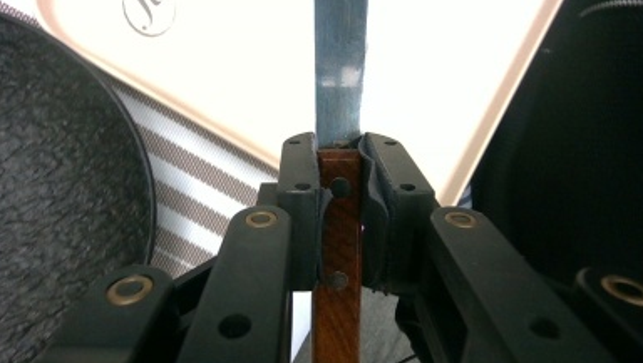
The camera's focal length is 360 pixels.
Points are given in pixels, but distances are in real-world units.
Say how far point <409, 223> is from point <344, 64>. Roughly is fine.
Approximately 2 inches.
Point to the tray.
<235, 56>
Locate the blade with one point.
<340, 64>
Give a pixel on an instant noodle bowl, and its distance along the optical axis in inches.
The camera can't see the instant noodle bowl from here.
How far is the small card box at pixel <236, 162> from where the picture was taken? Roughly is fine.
The camera can't see the small card box from here.
